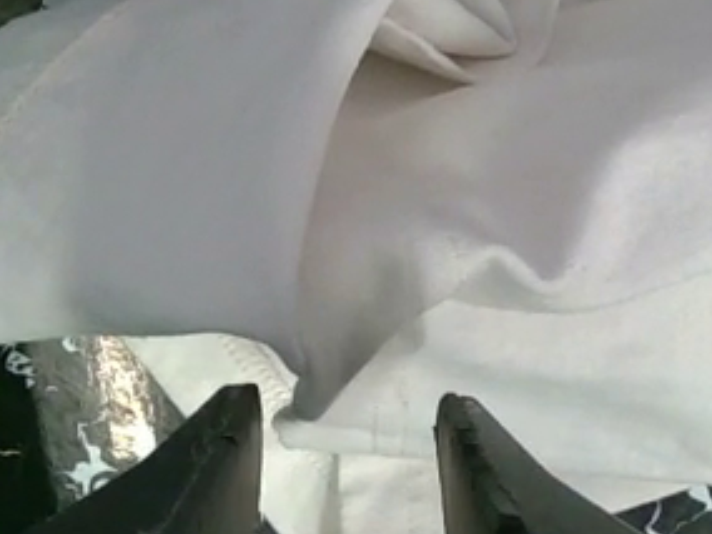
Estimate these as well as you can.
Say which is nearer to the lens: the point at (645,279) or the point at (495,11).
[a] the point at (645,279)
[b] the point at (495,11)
[a] the point at (645,279)
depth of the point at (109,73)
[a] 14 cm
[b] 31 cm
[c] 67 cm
[a] 14 cm
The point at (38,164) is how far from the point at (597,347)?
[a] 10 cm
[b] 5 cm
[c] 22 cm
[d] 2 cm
[a] 10 cm
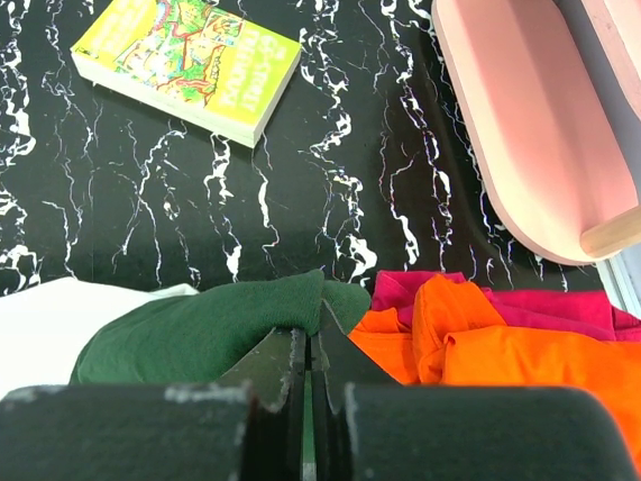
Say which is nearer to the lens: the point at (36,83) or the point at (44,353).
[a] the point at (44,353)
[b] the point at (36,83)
[a] the point at (44,353)
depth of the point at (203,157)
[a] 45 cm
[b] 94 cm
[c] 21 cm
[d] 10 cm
[a] 45 cm
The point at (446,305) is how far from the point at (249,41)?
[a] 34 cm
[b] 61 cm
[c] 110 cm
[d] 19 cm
[a] 34 cm
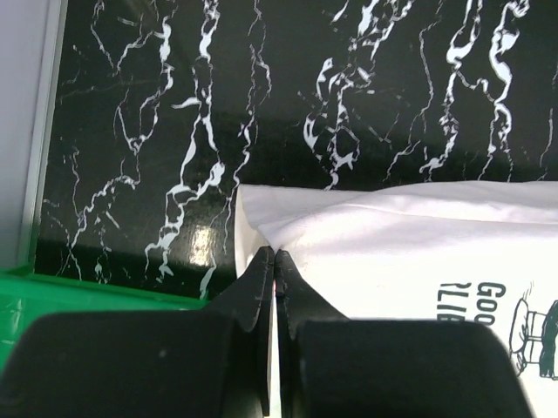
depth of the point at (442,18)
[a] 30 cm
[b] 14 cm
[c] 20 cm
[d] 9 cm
[a] 30 cm
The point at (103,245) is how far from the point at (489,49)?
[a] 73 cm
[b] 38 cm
[b] 38 cm
